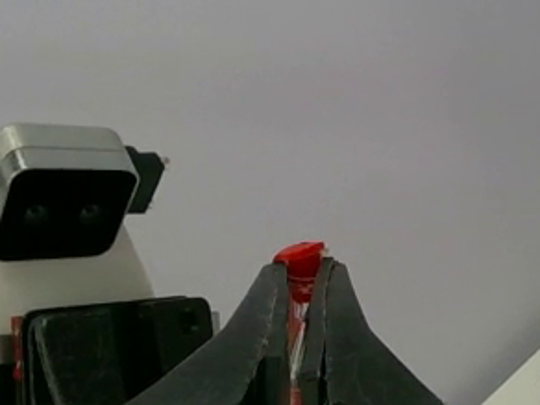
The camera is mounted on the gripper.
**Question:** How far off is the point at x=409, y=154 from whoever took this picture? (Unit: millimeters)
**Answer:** 648 mm

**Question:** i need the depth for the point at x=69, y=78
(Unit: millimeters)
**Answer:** 608 mm

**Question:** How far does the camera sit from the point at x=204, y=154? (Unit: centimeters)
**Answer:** 63.2 cm

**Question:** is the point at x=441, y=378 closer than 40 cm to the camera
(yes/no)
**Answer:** No

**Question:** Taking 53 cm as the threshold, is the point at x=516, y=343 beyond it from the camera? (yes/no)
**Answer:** Yes

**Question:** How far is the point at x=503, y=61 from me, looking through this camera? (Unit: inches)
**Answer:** 25.2 in

